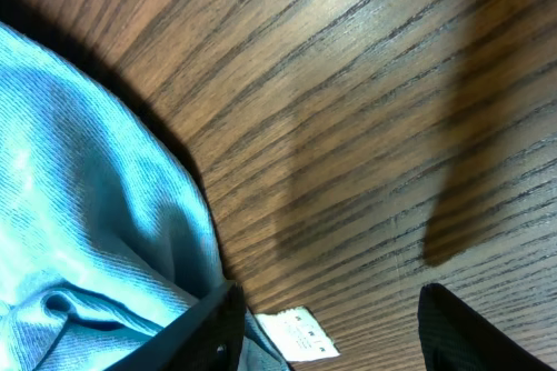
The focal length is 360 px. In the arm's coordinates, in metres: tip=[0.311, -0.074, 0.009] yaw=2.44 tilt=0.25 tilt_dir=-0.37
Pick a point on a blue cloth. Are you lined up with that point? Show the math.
Blue cloth: at (100, 258)
Where the gripper would land: (344, 255)
Offset right in the image: about -0.060 m
Offset up in the image: about 0.009 m
Image right, in the arm's axes = (cos(yaw), sin(yaw)) = (cos(2.44), sin(2.44)) = (-0.764, 0.645)
Image up, in the arm's axes = (-sin(yaw), cos(yaw)) = (-0.645, -0.764)
Move = offset right * image right + offset up * image up = -0.060 * (-0.764, 0.645) + 0.009 * (-0.645, -0.764) = (0.040, -0.046) m
Target = tip + move = (0.311, -0.074) + (0.040, -0.046) = (0.351, -0.120) m
Length of the move = sqrt(0.040^2 + (-0.046)^2) = 0.061 m
Lined up (within 0.02 m)? 0.061 >= 0.02, so no
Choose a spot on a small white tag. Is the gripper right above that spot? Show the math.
Small white tag: at (292, 328)
Where the gripper would land: (344, 255)
Offset right in the image: about -0.019 m
Offset up in the image: about -0.040 m
Image right, in the arm's axes = (cos(yaw), sin(yaw)) = (cos(2.44), sin(2.44)) = (-0.764, 0.645)
Image up, in the arm's axes = (-sin(yaw), cos(yaw)) = (-0.645, -0.764)
Move = offset right * image right + offset up * image up = -0.019 * (-0.764, 0.645) + (-0.040) * (-0.645, -0.764) = (0.040, 0.018) m
Target = tip + move = (0.311, -0.074) + (0.040, 0.018) = (0.351, -0.056) m
Length of the move = sqrt(0.040^2 + 0.018^2) = 0.044 m
Lined up (within 0.02 m)? 0.044 >= 0.02, so no
